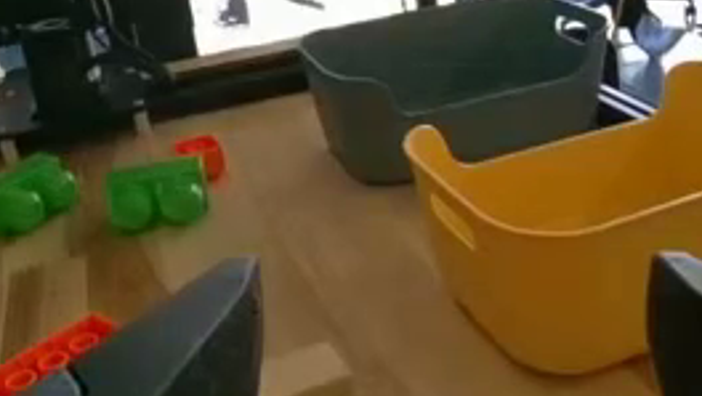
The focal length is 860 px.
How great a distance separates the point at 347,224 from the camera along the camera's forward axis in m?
0.53

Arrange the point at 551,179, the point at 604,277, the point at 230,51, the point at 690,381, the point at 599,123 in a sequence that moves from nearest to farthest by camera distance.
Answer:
the point at 690,381
the point at 604,277
the point at 551,179
the point at 599,123
the point at 230,51

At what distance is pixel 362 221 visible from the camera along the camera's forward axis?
530mm

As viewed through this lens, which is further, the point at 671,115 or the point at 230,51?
the point at 230,51

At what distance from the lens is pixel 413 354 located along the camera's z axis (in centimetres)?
40.3

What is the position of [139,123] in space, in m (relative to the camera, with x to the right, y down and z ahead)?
(-0.175, -0.063, 0.724)

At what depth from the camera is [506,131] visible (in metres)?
0.57

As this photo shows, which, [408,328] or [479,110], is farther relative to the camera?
[479,110]

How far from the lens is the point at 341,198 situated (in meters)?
0.56

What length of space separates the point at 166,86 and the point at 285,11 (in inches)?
84.18

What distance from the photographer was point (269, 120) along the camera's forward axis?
715 millimetres

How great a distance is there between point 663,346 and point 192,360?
54 millimetres

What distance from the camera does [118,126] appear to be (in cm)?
72.9

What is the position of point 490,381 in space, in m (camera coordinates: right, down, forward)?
(0.061, 0.079, 0.378)

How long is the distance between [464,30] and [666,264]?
1.931 ft

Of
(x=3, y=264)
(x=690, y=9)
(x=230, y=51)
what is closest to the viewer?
(x=3, y=264)

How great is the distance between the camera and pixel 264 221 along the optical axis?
1.793 ft

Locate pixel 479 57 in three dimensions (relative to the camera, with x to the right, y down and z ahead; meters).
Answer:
(0.103, -0.113, 0.679)

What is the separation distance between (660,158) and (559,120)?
0.10m

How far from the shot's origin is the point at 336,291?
0.46 m

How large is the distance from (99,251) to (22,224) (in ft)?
0.23

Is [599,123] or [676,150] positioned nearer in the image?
[676,150]

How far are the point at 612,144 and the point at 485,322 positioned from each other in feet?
0.48
